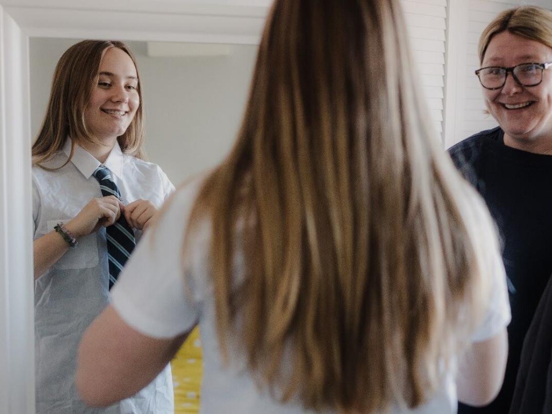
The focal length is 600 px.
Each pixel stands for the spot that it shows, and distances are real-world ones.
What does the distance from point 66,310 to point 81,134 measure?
362 millimetres

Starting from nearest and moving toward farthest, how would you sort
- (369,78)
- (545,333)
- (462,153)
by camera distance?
(369,78), (545,333), (462,153)

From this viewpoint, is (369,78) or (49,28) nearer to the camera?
(369,78)

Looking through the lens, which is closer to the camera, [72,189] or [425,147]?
[425,147]

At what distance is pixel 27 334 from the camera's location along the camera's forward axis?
47.1 inches

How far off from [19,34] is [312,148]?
79 cm

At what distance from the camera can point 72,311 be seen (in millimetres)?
1214

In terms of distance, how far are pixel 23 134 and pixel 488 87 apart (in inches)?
40.2

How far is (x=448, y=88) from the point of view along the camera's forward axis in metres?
1.81

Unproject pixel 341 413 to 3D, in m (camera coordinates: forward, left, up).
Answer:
(0.67, -0.07, -0.23)

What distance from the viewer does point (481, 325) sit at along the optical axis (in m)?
0.73

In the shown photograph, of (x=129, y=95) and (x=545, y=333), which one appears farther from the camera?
(x=129, y=95)

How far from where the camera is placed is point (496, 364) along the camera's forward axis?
0.77 meters

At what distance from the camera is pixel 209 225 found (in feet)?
2.04

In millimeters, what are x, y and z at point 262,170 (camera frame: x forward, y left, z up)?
(619, 14, 38)

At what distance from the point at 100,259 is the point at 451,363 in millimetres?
773

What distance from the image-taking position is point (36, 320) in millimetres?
1209

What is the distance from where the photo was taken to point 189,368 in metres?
1.24

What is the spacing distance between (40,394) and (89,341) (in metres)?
0.64

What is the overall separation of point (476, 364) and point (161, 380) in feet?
2.36

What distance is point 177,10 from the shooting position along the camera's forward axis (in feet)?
3.97

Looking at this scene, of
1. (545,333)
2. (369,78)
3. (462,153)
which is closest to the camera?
(369,78)

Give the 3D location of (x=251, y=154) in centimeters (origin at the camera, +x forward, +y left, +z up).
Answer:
(65, 3, 6)
